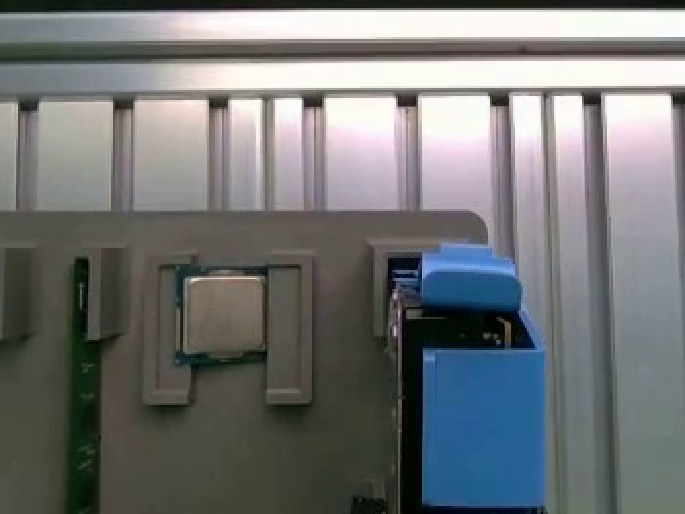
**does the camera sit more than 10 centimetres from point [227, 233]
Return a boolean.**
True

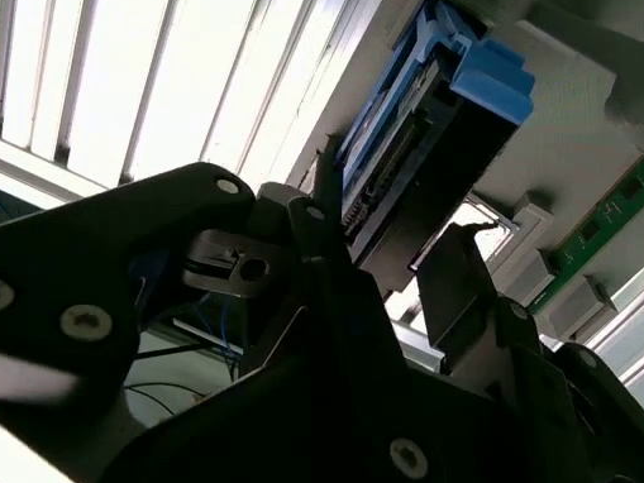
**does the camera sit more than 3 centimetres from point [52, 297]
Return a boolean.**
True

